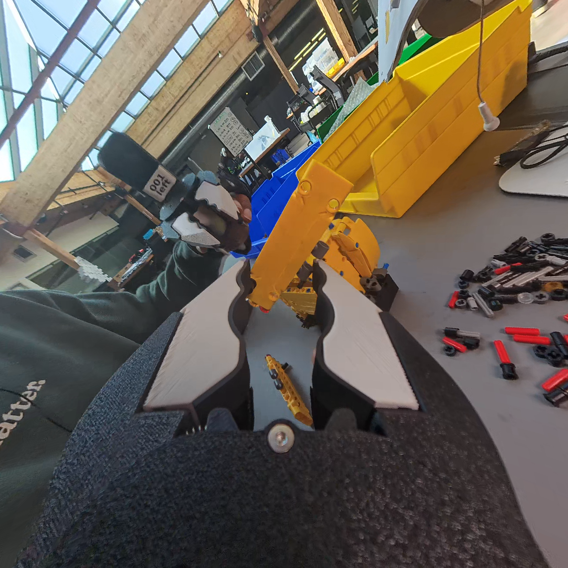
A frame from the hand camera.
Prompt: Work out whether point x=280, y=438 or point x=528, y=303 is the more distant one.
Response: Point x=528, y=303

Prompt: Could you estimate how far point x=106, y=43 is from the camera? In mm, please.
Response: 4871 mm

Prompt: How distant is point x=280, y=438 from point x=247, y=172? In mm, please.
Response: 3039 mm

Prompt: Point x=247, y=172 — depth? In mm, please.
Response: 2753 mm

